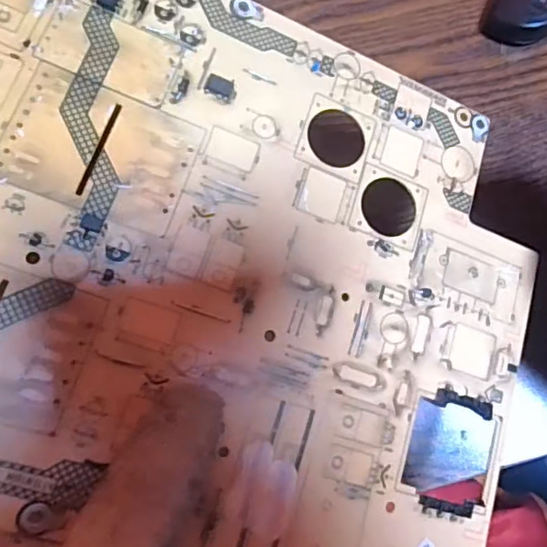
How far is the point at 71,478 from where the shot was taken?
0.607 ft

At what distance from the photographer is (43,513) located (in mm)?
181

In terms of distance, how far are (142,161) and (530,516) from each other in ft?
1.33

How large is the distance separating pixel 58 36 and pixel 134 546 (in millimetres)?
161

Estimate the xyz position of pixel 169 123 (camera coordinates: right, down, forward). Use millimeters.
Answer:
(-37, -53, 204)

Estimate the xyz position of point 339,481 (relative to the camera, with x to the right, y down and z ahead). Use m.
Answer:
(0.023, 0.072, 0.206)

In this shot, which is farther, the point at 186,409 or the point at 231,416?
the point at 231,416

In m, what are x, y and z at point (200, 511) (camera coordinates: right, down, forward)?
(-0.023, 0.075, 0.194)

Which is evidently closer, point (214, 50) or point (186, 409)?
point (186, 409)

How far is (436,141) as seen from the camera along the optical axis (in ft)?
0.77

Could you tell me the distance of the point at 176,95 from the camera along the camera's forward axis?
0.21m

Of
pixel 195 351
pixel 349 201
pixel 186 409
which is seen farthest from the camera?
pixel 349 201

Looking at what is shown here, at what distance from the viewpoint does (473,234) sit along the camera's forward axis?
23.2 cm

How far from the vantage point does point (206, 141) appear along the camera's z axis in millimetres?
207

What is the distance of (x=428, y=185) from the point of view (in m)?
0.23

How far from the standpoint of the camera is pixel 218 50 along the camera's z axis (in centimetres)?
21.2

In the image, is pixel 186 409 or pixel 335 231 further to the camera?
pixel 335 231

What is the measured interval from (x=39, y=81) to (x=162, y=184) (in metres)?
0.05

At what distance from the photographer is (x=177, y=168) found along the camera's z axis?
0.667 ft

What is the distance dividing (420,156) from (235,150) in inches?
3.06

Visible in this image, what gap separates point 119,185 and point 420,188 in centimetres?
11.6

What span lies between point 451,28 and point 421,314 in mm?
176

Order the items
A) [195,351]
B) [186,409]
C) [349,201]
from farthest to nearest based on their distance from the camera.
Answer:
1. [349,201]
2. [195,351]
3. [186,409]
